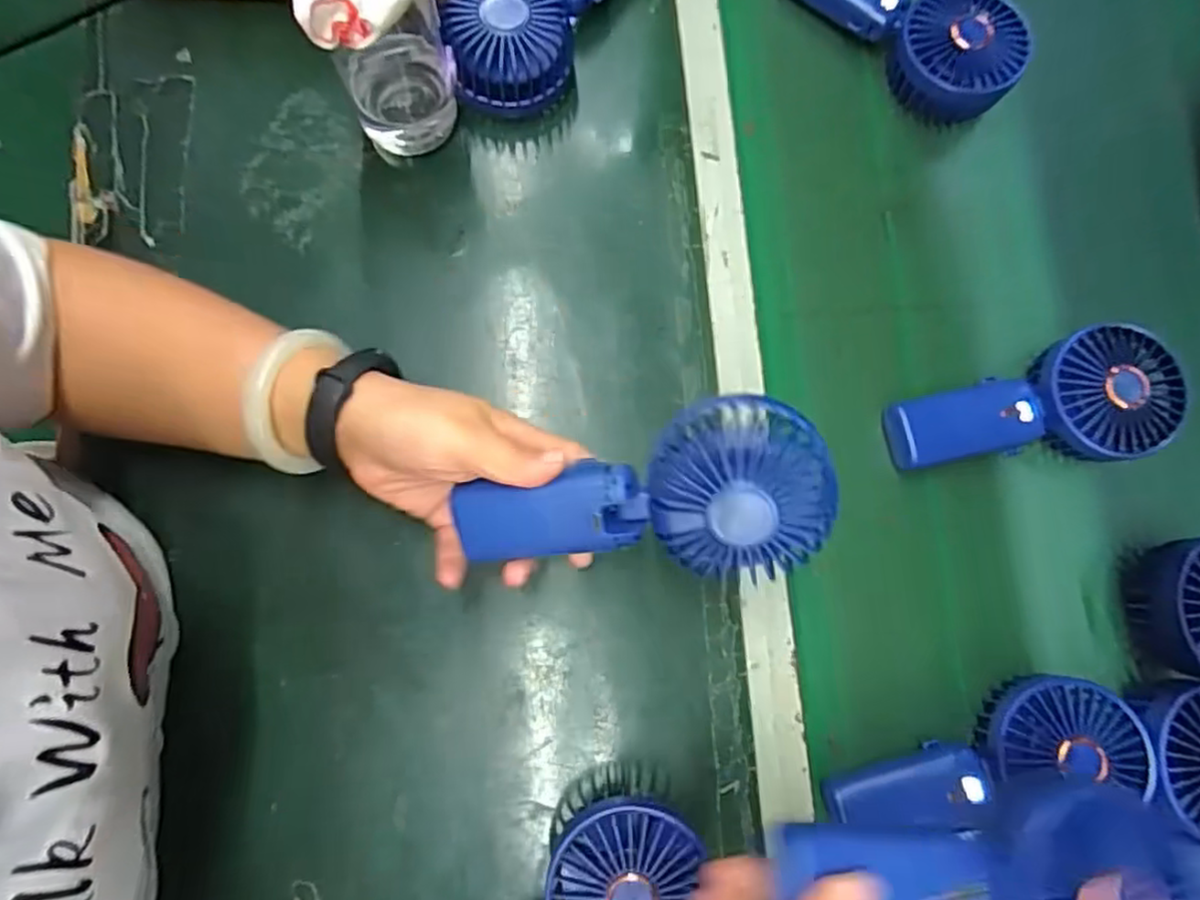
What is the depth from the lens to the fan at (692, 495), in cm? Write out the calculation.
Edge pixels: (451, 490), (837, 505)
Real span across the view ≈ 18.6 cm
Span in pixels = √((837 − 451)² + (505 − 490)²) = 386 px
Focal length ≈ 660 px
Distance = focal length × real span ÷ span in pixels = 660 × 18.6 ÷ 386 = 31.8 cm
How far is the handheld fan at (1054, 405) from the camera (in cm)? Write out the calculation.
Edge pixels: (882, 412), (1188, 401)
Real span across the view ≈ 19.9 cm
Span in pixels = √((1188 − 882)² + (412 − 401)²) = 306 px
Distance = focal length × real span ÷ span in pixels = 660 × 19.9 ÷ 306 = 42.9 cm
